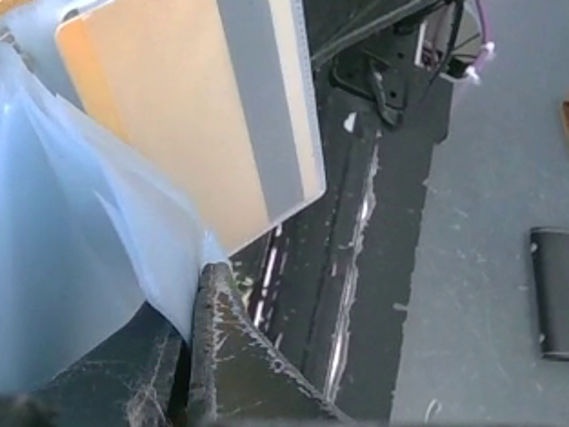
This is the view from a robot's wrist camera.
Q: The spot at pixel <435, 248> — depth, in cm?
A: Looks like 56 centimeters.
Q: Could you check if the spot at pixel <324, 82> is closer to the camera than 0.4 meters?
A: No
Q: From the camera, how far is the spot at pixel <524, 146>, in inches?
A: About 25 inches from the camera.
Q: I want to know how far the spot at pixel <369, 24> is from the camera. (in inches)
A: I'd estimate 8 inches.
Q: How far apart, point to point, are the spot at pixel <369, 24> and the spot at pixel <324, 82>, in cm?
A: Best guess: 38 centimeters.
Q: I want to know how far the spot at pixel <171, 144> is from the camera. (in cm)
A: Roughly 16 centimeters from the viewpoint.
